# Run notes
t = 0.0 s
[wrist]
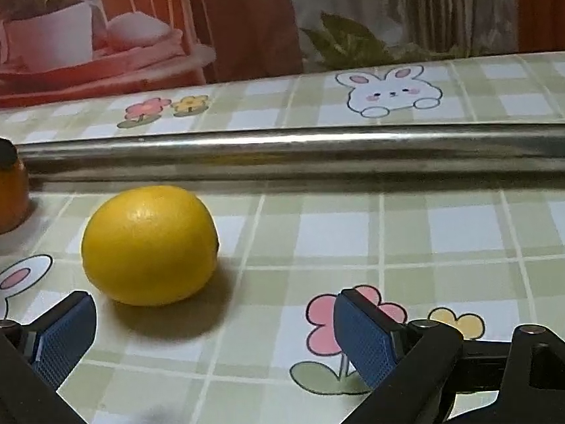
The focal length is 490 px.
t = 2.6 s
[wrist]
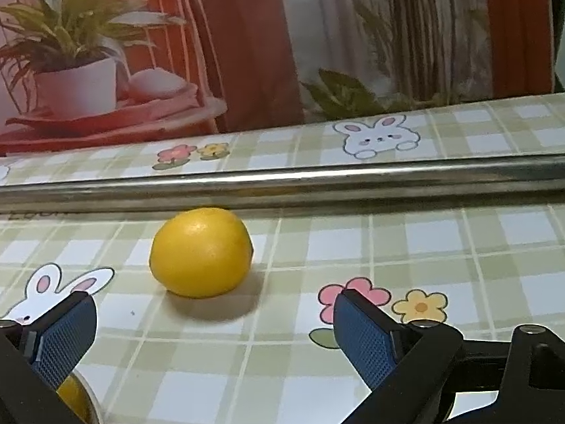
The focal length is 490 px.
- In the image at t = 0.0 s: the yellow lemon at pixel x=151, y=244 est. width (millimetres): 62
